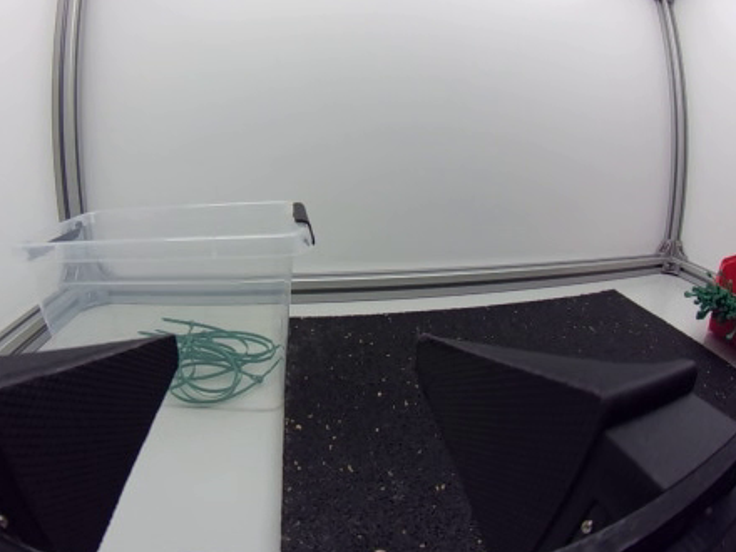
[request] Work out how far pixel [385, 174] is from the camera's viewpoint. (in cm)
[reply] 60.3
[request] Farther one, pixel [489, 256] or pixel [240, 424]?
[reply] pixel [489, 256]
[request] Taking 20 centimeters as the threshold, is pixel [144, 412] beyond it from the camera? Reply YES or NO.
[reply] NO
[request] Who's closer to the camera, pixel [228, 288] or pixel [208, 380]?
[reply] pixel [228, 288]
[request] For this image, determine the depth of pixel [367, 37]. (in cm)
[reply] 52.1
